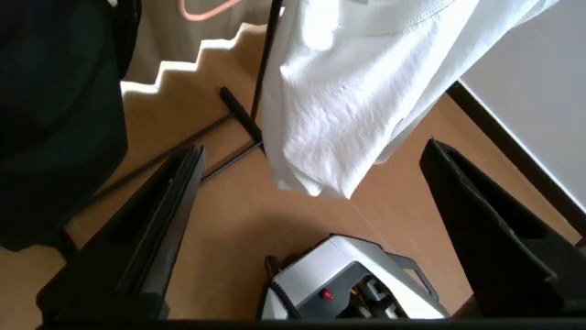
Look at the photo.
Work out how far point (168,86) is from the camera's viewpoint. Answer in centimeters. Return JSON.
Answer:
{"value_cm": 121.5}
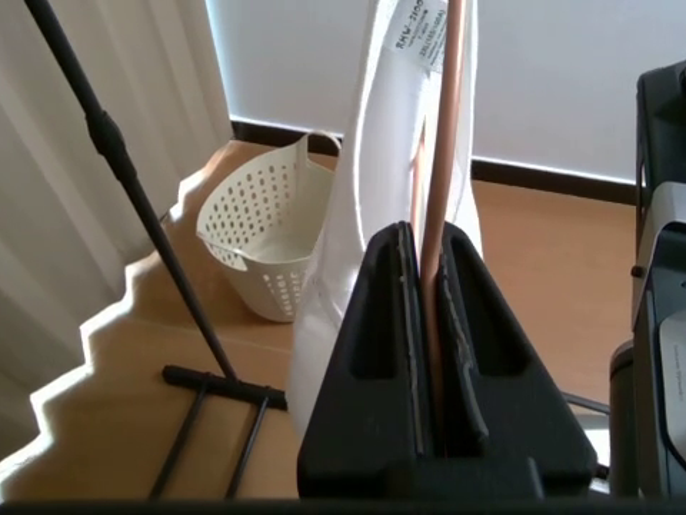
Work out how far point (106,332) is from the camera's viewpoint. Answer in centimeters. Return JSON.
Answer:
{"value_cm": 135.8}
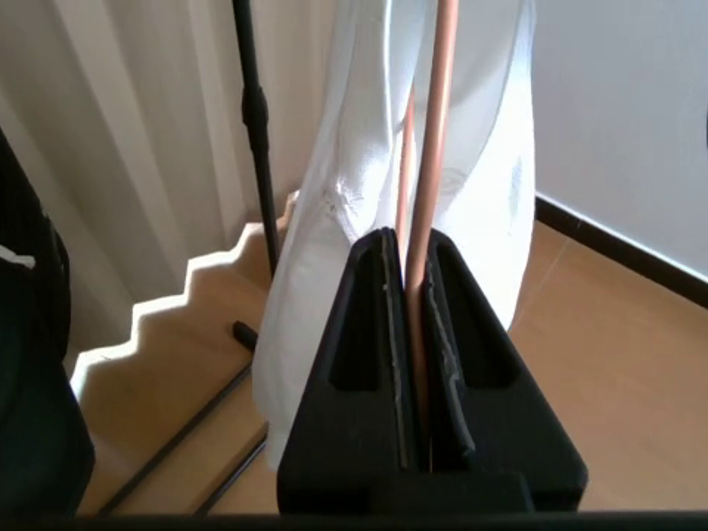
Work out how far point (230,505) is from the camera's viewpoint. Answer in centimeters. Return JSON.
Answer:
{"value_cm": 105.8}
